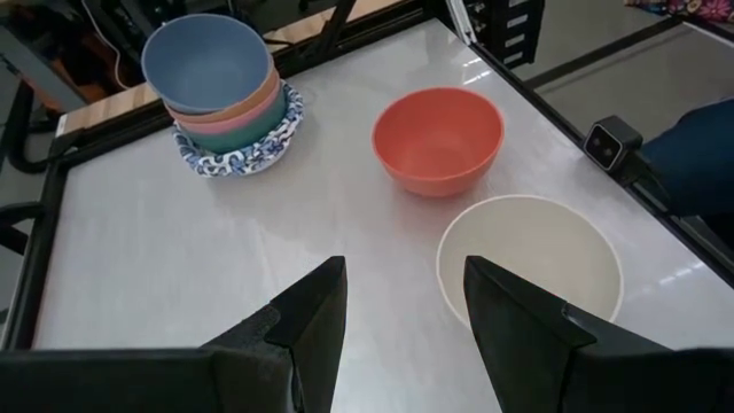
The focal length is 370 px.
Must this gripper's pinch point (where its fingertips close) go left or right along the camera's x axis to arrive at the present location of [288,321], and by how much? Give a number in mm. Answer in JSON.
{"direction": "left", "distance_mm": 25}

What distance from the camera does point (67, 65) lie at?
184.4 cm

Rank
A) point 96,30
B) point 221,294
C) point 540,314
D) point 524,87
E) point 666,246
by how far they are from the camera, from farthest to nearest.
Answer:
point 96,30 → point 524,87 → point 221,294 → point 666,246 → point 540,314

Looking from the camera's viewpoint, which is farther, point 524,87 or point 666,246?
point 524,87

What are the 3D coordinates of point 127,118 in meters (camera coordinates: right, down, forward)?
(-0.450, -0.170, 0.681)

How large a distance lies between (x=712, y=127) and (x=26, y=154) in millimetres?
2864

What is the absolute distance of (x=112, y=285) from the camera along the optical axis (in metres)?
0.483

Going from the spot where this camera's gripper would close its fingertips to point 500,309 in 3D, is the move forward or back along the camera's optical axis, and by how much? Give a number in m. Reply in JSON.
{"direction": "back", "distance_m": 0.028}

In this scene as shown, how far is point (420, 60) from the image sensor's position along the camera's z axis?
0.666m

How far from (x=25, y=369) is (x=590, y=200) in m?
0.482

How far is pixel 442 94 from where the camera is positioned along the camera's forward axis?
0.483 m

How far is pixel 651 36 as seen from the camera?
1643 millimetres

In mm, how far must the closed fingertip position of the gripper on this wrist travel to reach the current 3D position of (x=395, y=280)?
309

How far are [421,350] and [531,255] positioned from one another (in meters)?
0.154

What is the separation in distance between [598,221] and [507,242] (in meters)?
0.105

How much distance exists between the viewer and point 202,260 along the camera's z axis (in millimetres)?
482

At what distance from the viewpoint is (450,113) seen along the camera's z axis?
0.488 metres

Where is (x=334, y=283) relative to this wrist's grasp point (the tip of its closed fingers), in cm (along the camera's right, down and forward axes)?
(-1.9, -0.2, -2.3)

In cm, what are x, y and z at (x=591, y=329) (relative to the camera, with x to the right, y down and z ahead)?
(3.8, 2.0, 6.3)

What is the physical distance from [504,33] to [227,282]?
2.342 ft

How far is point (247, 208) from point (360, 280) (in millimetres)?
209

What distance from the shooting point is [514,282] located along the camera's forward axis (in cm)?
8.5

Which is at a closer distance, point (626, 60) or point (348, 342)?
point (348, 342)

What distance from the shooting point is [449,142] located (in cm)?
49.7

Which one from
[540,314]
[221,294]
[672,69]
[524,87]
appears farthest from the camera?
[672,69]

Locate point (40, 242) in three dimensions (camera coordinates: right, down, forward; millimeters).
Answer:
(-482, 47, 536)

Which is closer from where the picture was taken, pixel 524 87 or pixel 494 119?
pixel 494 119
